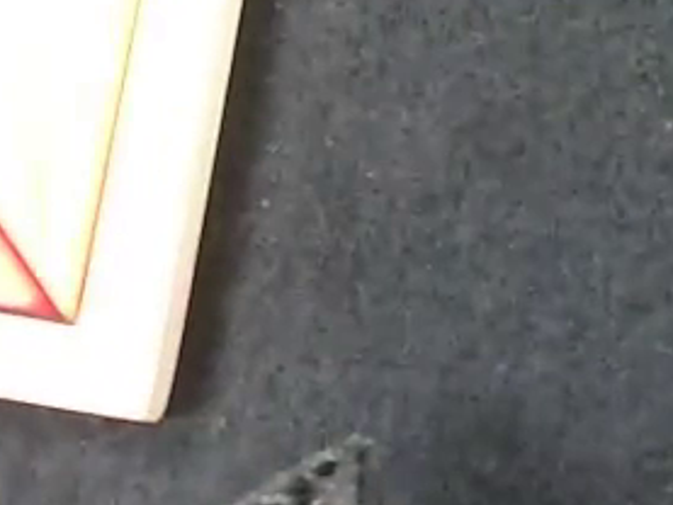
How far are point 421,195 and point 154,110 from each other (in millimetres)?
35

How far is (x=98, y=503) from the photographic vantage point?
5.58 inches

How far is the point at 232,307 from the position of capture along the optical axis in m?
0.143

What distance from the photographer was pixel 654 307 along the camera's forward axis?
137mm

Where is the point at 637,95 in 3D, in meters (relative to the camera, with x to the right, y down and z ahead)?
(0.039, -0.020, 0.141)

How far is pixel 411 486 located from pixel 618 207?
4.4cm

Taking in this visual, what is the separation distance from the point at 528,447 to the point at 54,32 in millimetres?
79

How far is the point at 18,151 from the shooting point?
14.3 cm

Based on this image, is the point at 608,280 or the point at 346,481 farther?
the point at 608,280

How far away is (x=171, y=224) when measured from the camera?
0.462 ft

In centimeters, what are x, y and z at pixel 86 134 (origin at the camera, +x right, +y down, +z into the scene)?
(-3.1, -1.5, 14.3)

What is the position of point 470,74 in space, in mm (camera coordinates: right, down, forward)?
(17, -23, 143)

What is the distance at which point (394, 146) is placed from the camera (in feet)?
0.470

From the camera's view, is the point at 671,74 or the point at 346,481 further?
the point at 671,74

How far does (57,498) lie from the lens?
0.467 ft

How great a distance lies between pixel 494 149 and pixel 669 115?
0.076 feet

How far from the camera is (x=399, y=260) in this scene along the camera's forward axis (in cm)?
14.1

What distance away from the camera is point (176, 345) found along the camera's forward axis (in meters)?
0.142

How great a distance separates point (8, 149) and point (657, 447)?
8.9 centimetres

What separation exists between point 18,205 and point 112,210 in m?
0.012
